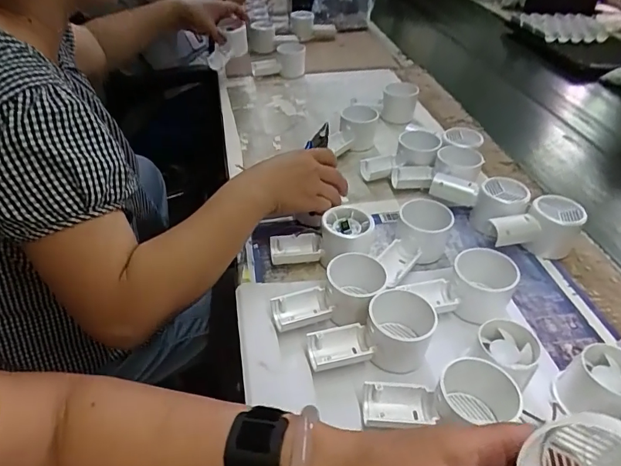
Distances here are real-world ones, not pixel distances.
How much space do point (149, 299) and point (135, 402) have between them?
11.2 cm

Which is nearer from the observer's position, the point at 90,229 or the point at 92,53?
the point at 90,229

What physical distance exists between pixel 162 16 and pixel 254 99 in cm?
21.9

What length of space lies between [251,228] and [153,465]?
0.253 meters

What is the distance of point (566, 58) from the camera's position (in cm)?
121.1

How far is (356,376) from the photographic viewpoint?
0.415 metres

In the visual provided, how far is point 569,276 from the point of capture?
1.770ft

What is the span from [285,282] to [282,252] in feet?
0.131

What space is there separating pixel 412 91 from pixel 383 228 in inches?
12.89

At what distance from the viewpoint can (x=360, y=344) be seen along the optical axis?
0.428 m

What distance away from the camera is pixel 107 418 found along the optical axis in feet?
0.953

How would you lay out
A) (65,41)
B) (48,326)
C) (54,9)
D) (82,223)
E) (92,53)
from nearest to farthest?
1. (82,223)
2. (54,9)
3. (48,326)
4. (65,41)
5. (92,53)

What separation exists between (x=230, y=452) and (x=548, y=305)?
1.259 ft

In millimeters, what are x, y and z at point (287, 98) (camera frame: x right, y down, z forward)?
(-44, -252, 842)

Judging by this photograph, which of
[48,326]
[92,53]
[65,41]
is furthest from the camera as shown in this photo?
[92,53]

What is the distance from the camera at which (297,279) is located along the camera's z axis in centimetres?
50.5

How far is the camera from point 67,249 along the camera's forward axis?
0.374 m

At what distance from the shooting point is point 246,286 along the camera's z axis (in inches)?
19.26

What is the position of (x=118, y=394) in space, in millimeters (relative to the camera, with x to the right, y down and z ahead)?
(-135, 113, 305)

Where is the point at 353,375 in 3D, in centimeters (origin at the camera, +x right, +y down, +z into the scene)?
(3.9, 13.1, 41.5)

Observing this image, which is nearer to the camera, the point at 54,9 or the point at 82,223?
the point at 82,223

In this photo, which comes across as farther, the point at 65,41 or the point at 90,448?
the point at 65,41

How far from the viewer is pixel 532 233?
53.2 centimetres
